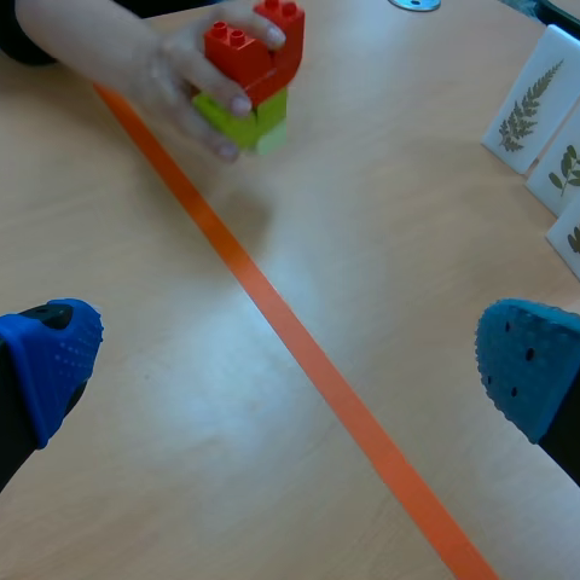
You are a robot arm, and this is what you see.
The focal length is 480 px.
How wide is the small leafy sprig card at (563, 65), so I know how far to open the claw?
~4.9 centimeters

Give me the range from the camera to the small leafy sprig card at (563, 65).
~37.4 centimeters

